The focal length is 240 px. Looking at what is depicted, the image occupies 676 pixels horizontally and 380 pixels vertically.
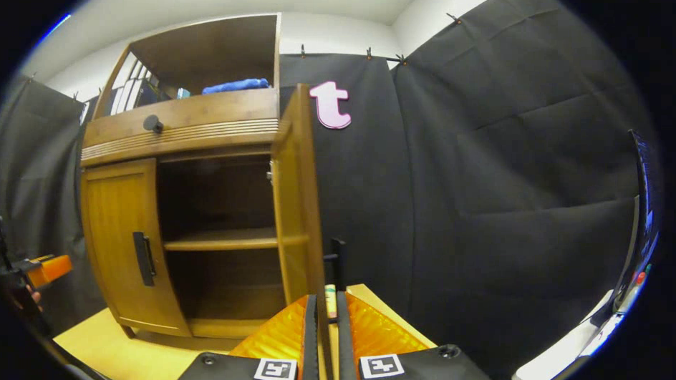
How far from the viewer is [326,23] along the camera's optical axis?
5.009 feet

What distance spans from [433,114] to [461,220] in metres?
0.562

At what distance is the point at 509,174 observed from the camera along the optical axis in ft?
2.074

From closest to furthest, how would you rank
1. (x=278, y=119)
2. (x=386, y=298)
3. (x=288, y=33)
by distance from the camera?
(x=278, y=119)
(x=386, y=298)
(x=288, y=33)

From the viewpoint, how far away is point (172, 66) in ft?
2.128

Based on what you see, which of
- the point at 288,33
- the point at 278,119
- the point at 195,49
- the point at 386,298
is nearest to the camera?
the point at 278,119

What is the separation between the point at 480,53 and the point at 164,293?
1.401 m

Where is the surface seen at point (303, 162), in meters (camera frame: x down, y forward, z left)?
(-0.026, 0.188, 0.029)

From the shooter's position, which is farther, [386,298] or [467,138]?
[386,298]

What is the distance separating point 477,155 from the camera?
766 millimetres

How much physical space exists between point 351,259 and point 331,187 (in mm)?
392

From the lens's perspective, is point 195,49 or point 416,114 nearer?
point 195,49

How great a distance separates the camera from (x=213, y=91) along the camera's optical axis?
1.545 feet

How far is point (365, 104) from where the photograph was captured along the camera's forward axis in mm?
1124

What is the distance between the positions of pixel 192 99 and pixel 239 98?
0.401ft

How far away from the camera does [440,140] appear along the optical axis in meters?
0.943

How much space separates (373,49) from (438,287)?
1.664 metres

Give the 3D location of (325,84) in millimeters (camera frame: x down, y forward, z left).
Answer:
(-621, 1078, 54)

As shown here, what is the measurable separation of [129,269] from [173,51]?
0.881 m

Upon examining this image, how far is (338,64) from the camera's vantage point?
1.172m

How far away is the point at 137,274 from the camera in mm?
357

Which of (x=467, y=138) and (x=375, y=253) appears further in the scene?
(x=375, y=253)

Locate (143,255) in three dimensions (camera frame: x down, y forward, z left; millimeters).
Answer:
(157, 341, 414)
